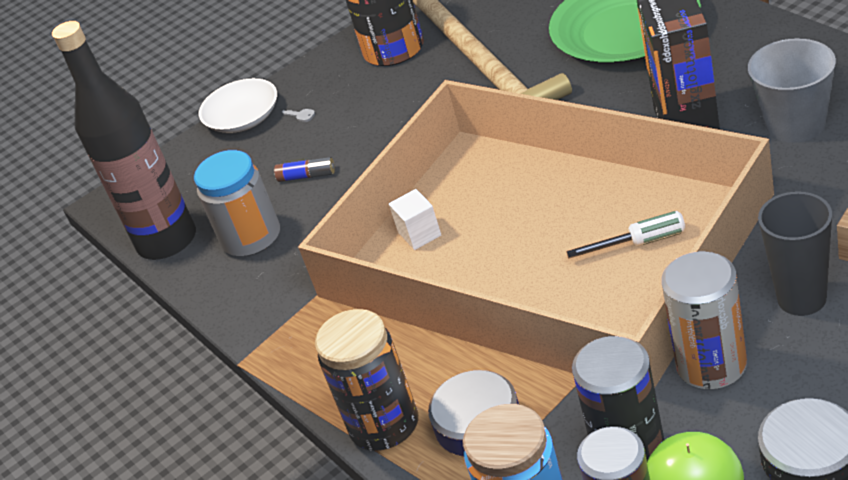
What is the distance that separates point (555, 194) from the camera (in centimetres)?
156.1

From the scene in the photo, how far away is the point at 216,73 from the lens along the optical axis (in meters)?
3.39

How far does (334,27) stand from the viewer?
342.3 cm

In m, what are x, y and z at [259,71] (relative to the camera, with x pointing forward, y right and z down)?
(3.355, -0.393, -0.403)

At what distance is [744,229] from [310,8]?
224.7 cm

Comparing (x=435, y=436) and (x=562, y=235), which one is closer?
(x=435, y=436)

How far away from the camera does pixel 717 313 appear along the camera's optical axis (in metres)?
1.24

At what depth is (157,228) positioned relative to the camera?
1.62 m

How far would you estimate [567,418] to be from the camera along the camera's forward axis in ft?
4.34

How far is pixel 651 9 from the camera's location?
1.50 metres

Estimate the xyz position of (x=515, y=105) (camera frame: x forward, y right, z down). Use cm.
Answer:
(160.2, 10.4, -15.3)

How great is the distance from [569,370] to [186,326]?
462 millimetres

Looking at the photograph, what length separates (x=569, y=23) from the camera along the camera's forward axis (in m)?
1.79

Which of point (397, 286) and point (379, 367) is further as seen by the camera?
point (397, 286)

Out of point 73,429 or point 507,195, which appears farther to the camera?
point 73,429

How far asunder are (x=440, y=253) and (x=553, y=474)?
433mm

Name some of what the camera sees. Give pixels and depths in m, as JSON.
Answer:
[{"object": "cup", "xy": [798, 255], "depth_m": 1.286}]

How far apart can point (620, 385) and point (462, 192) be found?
476 mm
